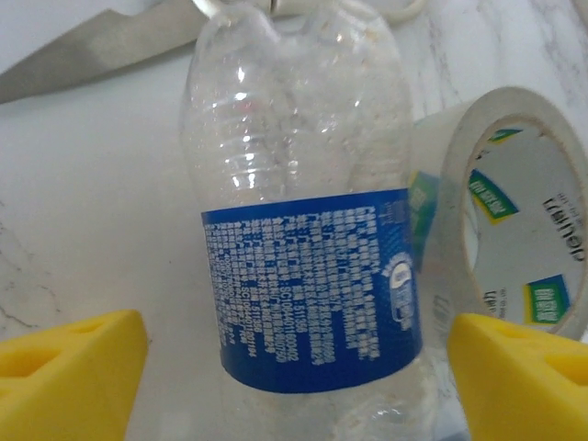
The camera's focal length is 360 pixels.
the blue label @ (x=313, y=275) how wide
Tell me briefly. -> Around 4.9 centimetres across.
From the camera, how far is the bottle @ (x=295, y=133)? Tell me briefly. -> 7.6 centimetres from the camera.
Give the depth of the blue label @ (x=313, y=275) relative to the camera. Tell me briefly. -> Somewhere near 7.5 centimetres.
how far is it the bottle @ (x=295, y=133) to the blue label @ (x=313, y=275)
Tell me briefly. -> Just about 3.0 centimetres.
